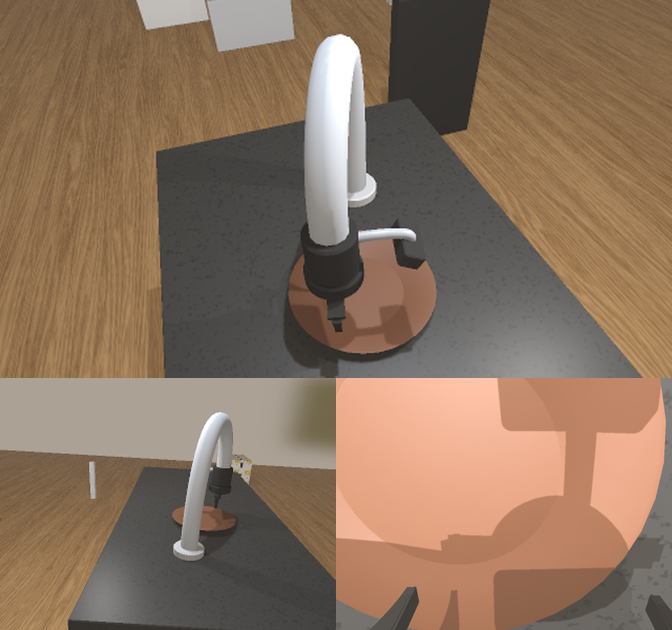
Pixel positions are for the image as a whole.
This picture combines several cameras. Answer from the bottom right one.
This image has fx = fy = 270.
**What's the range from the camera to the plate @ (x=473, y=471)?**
15.7 centimeters

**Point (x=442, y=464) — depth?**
15.6 centimeters

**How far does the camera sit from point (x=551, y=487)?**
15.8 centimeters

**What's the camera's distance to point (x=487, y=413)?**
14.2 centimeters

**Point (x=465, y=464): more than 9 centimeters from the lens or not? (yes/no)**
Yes

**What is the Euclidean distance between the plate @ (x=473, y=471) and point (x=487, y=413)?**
3.4 centimeters

